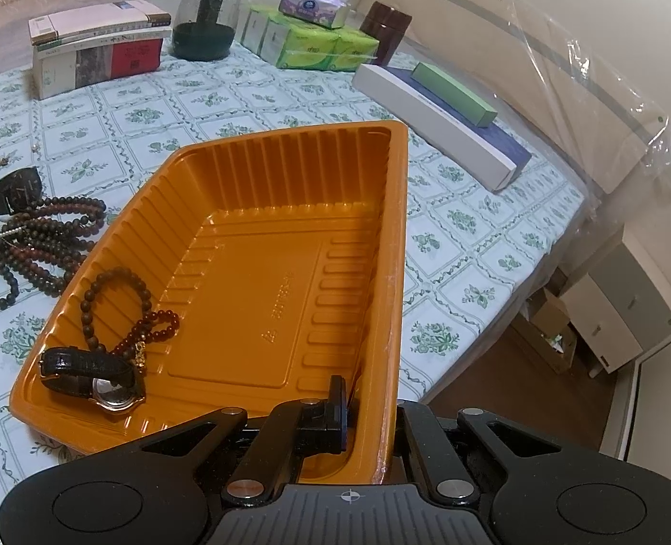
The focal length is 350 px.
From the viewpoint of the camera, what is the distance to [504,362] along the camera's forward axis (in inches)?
42.42

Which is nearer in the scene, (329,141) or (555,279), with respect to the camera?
(329,141)

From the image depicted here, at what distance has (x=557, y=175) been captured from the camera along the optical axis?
92.1 cm

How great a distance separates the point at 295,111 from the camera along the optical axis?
1.679 ft

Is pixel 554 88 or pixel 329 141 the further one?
pixel 554 88

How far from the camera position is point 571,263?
135.8 centimetres

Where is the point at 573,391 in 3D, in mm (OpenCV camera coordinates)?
(917, 445, 1103)

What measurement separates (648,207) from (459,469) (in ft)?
5.318

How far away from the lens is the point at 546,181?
0.824 meters

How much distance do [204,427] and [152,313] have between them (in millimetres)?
186

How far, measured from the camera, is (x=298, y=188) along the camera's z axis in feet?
0.986

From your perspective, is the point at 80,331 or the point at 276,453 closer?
the point at 276,453

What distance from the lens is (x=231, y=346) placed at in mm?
217

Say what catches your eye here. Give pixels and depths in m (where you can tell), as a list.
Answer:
- clear plastic sheet (590, 79)
- watch (95, 380): 0.164 m

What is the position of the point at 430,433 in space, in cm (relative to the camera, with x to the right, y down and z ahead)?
(2.2, 3.7, 7.4)

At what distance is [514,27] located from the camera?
1.142 m

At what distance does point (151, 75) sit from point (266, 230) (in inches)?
16.65

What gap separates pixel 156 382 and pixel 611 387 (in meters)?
1.749
